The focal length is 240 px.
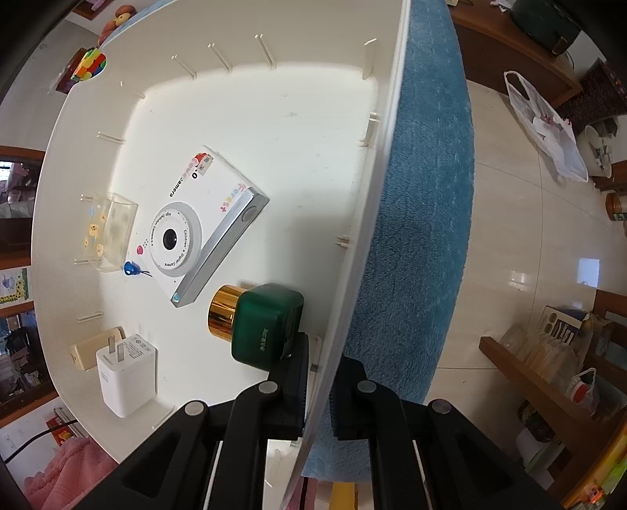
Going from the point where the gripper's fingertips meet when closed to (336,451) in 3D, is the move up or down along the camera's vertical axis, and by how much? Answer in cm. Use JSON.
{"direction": "down", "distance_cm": 9.1}

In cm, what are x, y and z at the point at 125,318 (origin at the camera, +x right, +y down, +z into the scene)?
(-17.2, 3.7, 16.5)

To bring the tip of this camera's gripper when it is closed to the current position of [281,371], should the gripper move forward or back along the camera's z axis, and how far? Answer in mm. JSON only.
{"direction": "back", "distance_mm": 40}

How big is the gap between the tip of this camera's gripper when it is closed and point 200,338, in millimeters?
87

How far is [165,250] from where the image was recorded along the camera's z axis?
0.123 m

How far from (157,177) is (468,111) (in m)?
0.225

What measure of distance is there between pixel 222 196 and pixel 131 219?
10.6 centimetres

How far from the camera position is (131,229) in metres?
0.151

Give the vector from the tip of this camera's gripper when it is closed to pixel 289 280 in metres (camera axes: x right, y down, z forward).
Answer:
(-0.017, -0.035, 0.007)

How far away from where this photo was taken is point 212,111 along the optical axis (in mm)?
130

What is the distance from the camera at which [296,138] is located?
0.125 metres

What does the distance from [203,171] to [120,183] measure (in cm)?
11.9

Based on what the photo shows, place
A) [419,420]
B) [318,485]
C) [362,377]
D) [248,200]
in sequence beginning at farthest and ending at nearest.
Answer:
1. [318,485]
2. [248,200]
3. [362,377]
4. [419,420]

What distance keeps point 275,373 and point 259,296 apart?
0.117 feet

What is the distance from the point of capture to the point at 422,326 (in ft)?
0.413

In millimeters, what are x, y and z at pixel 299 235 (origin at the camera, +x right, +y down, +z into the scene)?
(-10, -23, 132)

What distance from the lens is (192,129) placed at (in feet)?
0.441

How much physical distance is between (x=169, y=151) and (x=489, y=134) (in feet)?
3.345

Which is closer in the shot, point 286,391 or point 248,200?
point 286,391

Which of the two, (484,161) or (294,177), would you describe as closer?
(294,177)

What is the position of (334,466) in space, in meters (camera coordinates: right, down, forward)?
(0.013, 0.148, 0.147)

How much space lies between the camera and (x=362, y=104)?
0.380 ft

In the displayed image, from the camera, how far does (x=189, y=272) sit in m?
0.127

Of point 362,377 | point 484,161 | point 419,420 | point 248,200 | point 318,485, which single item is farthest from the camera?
point 484,161

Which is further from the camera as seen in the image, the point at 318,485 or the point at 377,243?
the point at 318,485

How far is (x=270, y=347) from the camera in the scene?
0.103 m

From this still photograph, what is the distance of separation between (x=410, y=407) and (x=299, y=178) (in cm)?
12.4
